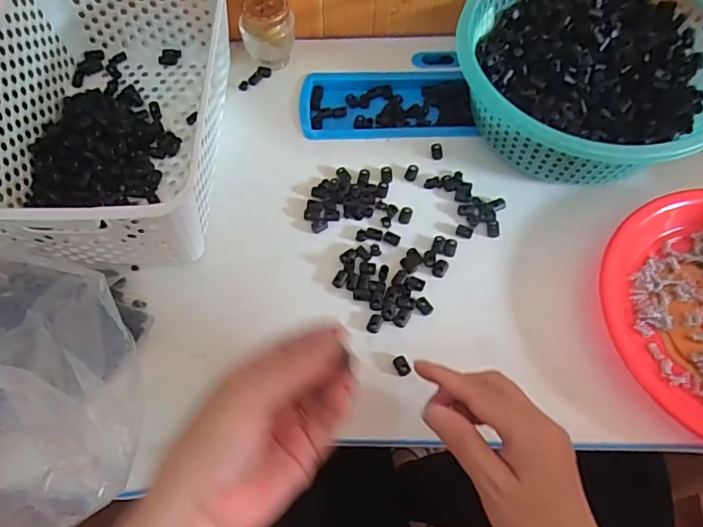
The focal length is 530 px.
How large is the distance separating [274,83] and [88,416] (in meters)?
0.409

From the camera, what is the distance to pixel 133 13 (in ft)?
1.922

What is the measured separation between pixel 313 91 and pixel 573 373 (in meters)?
0.390

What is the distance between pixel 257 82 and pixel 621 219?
39.6 cm

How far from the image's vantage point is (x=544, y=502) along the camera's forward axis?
296 millimetres

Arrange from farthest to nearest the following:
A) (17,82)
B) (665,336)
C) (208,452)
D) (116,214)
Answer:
(17,82)
(665,336)
(116,214)
(208,452)

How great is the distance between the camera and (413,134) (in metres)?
0.560

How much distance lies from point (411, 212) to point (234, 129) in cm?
21.0

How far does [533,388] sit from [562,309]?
69 millimetres

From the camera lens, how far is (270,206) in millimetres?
510

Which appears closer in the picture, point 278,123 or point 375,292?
point 375,292

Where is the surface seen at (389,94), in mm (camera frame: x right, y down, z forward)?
(41, -189, 603)

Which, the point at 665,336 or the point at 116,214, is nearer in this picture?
the point at 116,214

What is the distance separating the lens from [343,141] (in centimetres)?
55.4

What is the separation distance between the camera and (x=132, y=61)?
61.0 centimetres

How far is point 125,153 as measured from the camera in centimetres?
52.3

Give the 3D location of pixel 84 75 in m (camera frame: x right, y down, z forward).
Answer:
(-0.313, -0.220, 0.601)

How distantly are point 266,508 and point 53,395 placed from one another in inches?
5.98

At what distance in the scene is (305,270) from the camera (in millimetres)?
475

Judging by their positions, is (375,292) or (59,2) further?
(59,2)

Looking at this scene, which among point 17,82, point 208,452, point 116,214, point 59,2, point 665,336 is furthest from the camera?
point 59,2

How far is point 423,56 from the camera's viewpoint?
61.5 centimetres

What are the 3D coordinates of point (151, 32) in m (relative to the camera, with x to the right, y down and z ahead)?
(-0.233, -0.268, 0.603)
